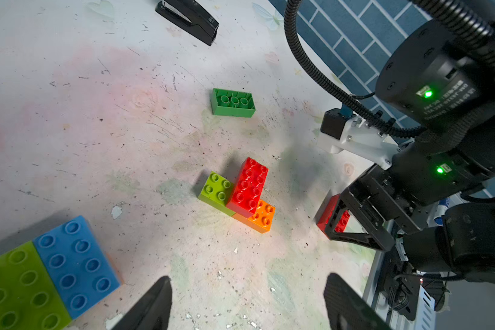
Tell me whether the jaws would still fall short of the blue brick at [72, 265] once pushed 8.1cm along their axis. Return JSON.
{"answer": false}
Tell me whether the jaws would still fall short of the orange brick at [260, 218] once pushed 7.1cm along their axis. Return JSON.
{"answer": true}
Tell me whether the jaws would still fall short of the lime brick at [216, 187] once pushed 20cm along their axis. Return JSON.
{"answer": false}
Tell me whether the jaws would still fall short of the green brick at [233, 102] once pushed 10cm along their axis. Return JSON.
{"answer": true}
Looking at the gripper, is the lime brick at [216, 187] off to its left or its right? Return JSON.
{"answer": "left"}
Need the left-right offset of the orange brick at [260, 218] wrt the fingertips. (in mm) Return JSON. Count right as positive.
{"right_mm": 14}
